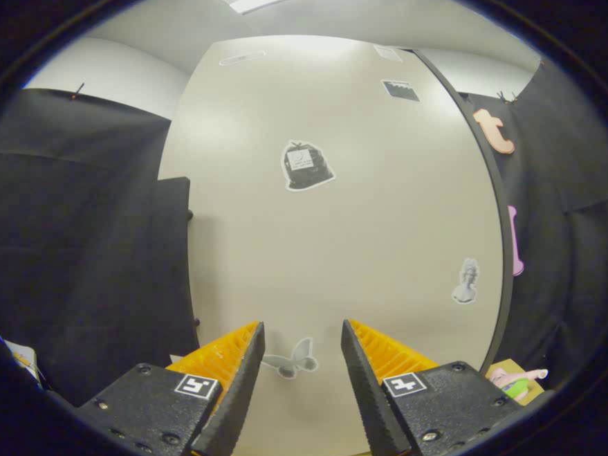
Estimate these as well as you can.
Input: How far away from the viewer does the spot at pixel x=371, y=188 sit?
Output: 20.1 cm
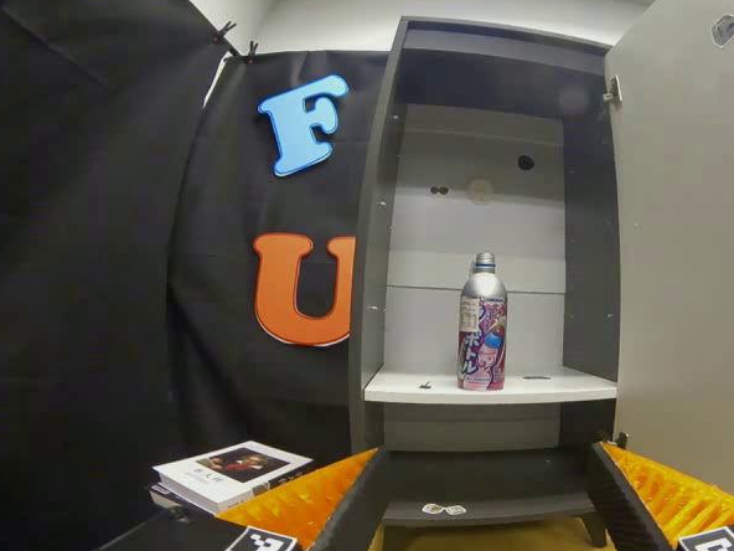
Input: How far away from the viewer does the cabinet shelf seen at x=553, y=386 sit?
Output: 46.8 cm
